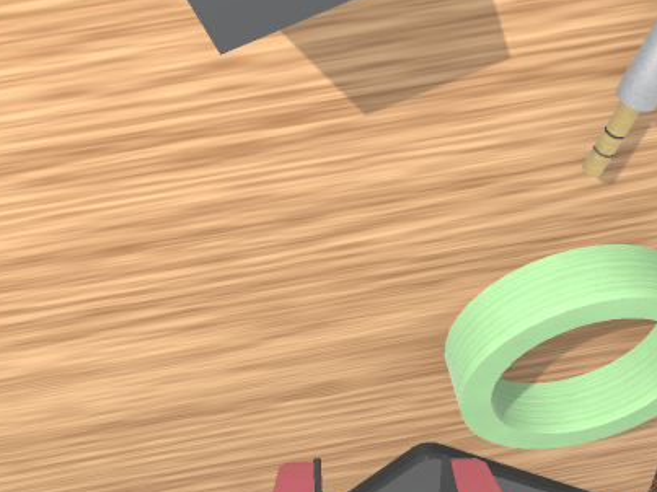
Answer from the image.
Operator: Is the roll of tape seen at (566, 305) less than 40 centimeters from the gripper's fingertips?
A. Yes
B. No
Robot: A
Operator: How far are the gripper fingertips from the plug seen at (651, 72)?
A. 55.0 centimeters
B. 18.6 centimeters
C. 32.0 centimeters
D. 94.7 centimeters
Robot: B
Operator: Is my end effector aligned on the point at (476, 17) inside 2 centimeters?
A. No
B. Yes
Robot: A
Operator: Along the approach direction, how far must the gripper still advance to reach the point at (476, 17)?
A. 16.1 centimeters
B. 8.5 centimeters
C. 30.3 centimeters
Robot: A
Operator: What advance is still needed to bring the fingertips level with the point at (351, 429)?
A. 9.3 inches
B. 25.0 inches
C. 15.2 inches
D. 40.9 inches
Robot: A
